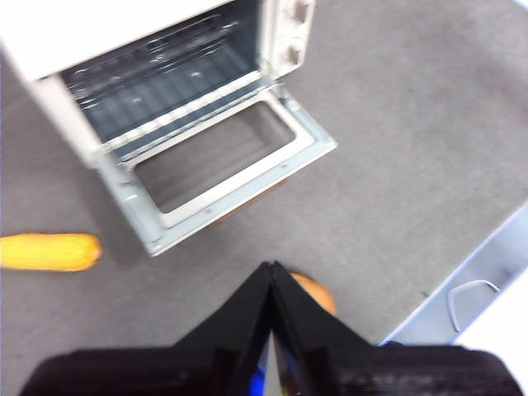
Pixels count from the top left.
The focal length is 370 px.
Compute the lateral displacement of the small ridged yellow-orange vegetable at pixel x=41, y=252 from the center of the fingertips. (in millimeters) Around 273 mm to the left.
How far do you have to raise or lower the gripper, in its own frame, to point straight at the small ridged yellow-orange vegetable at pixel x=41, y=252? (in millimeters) Shift 146 mm down.
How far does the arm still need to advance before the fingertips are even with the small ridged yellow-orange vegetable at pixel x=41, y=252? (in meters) Around 0.293 m to go.
